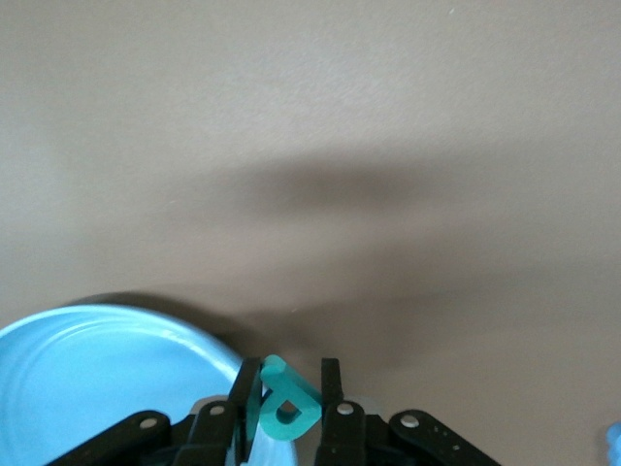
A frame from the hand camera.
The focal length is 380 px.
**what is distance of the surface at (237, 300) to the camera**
The surface at (237, 300) sits about 20.9 cm away.

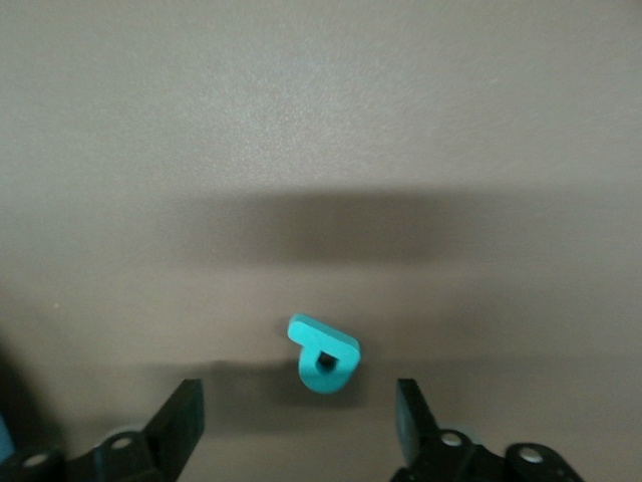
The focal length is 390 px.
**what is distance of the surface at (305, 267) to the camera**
The surface at (305, 267) sits about 15.8 cm away.

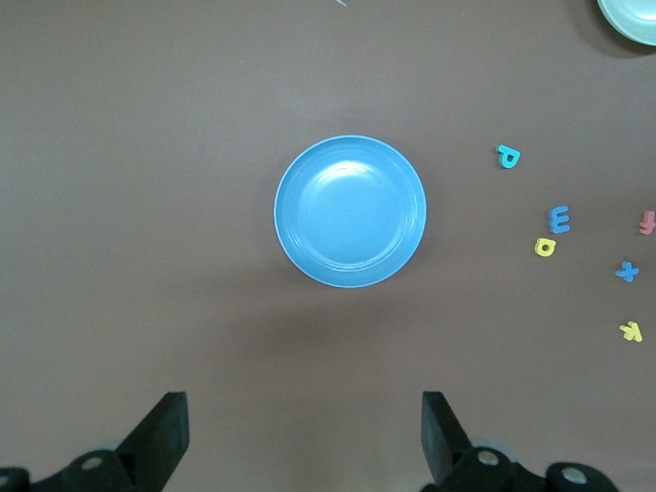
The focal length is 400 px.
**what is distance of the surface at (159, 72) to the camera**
The surface at (159, 72) sits about 49.5 cm away.

